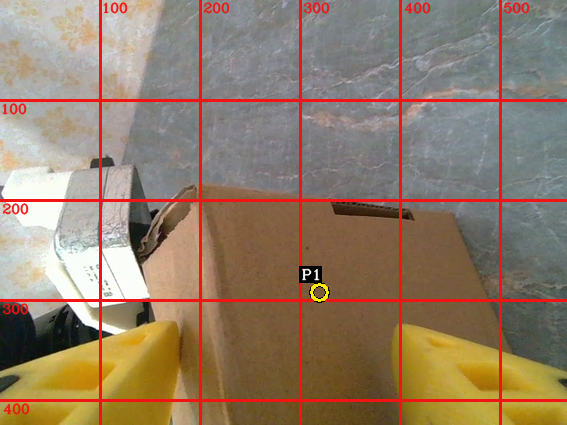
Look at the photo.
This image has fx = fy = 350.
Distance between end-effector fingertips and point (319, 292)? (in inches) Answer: 0.7
